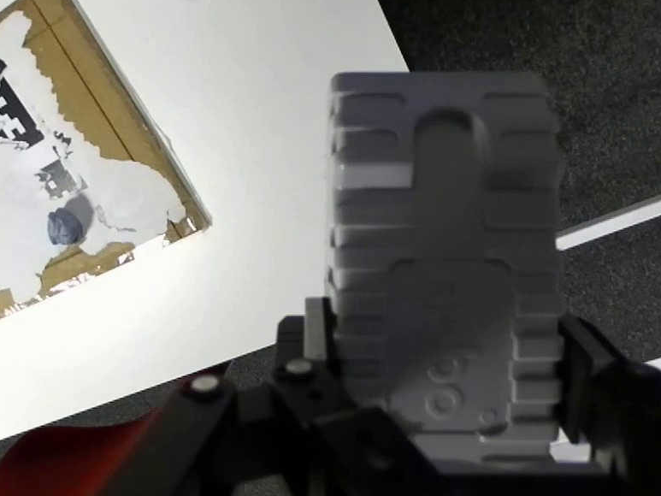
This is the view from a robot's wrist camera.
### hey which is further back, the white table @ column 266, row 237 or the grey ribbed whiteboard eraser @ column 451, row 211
The white table is the more distant one.

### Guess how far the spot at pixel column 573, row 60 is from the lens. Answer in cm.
I'd estimate 105.8 cm.

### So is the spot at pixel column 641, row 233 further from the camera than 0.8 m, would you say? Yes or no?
Yes.

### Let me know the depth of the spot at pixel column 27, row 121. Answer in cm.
Looks like 46.3 cm.

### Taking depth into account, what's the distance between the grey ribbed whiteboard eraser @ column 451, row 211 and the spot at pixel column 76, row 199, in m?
They're about 0.423 m apart.

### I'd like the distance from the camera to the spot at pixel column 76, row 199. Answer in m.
The spot at pixel column 76, row 199 sits about 0.486 m away.

